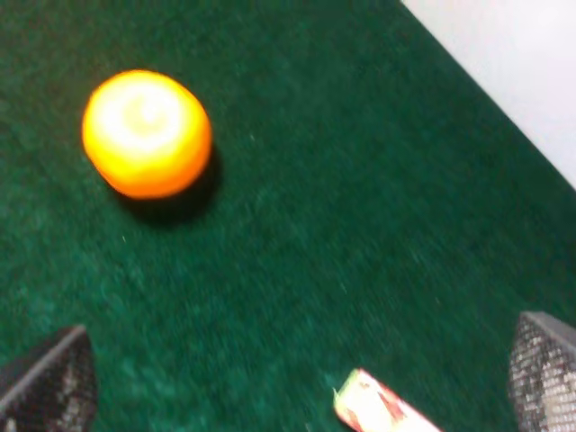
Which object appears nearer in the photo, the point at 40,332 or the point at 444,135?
the point at 40,332

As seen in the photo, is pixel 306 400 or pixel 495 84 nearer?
pixel 306 400

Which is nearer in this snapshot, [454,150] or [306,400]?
[306,400]

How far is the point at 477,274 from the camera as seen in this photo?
1.230 ft

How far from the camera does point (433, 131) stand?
1.299ft

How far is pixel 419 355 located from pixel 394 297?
4.0cm

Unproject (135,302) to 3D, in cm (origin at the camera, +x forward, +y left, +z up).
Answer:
(34.7, 9.7, -5.4)

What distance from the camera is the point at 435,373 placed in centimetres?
35.7

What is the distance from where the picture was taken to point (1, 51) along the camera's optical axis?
0.376 metres

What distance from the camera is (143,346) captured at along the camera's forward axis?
0.342m

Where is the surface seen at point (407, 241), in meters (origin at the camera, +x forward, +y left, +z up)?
(0.375, -0.080, -0.017)

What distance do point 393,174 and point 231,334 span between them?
0.156 metres

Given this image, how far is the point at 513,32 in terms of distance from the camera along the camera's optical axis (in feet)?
1.254

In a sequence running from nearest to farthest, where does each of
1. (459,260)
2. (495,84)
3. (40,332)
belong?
(40,332) → (459,260) → (495,84)

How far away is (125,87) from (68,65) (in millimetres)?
81

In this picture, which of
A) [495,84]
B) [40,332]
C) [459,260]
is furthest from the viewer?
[495,84]

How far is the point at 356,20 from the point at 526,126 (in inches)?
5.77

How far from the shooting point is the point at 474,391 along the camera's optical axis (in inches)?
14.05

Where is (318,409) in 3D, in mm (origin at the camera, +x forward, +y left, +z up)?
(344, -18, -120)

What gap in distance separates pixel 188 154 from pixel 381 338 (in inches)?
6.70

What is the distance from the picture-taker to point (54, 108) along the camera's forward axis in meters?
0.371

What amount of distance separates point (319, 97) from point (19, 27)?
0.213 metres

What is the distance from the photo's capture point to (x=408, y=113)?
1.304 ft
